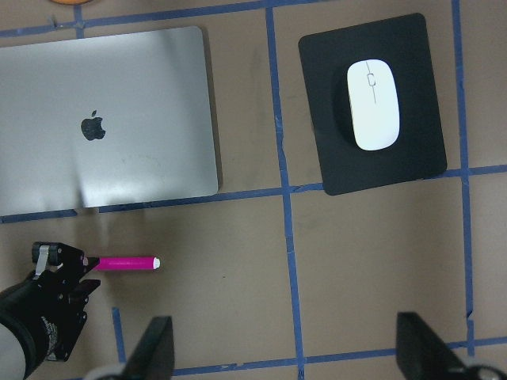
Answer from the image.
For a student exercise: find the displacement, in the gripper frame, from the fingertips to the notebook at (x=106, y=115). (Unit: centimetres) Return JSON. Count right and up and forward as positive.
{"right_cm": -20.6, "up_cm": 11.9, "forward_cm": 33.3}

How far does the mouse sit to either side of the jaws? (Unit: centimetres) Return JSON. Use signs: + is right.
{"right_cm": 13.0}

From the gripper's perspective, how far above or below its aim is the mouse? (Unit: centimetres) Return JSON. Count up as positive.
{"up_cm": 16.1}

